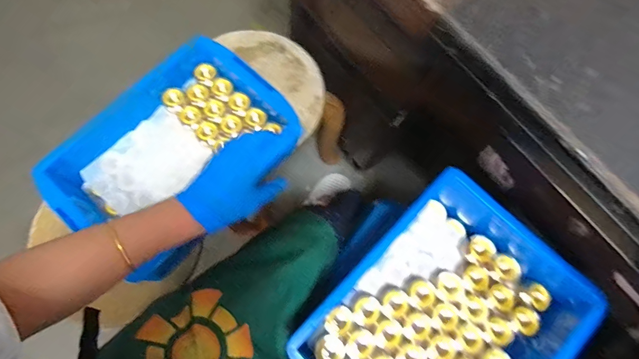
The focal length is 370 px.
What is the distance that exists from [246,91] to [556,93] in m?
0.45

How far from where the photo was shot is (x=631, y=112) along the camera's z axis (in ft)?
1.16

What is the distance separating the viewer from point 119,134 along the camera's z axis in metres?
0.59

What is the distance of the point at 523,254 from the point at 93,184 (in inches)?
27.35

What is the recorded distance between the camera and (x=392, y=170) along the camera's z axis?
0.99 meters

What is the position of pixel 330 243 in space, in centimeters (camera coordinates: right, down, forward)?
(1.4, 9.8, 56.1)

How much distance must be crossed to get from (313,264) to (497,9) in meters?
0.39

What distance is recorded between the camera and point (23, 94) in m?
1.21

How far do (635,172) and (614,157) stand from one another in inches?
0.78

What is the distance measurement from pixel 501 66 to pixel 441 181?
0.20 meters

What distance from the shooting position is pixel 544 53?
367 mm

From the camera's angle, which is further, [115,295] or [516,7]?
[115,295]

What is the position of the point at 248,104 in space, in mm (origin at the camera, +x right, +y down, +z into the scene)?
(-123, -128, 620)

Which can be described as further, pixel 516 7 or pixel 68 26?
pixel 68 26

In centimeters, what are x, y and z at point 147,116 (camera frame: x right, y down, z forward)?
(-29.9, -10.8, 61.5)

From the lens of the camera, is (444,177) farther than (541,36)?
Yes

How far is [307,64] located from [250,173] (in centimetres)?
37.9

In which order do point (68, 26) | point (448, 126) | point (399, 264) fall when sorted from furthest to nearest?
point (68, 26) > point (448, 126) > point (399, 264)

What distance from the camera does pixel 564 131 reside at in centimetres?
34.8

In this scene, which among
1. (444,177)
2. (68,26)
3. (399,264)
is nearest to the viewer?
(444,177)

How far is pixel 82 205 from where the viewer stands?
58.9cm

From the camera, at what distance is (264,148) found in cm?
41.6

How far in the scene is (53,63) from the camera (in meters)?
1.23
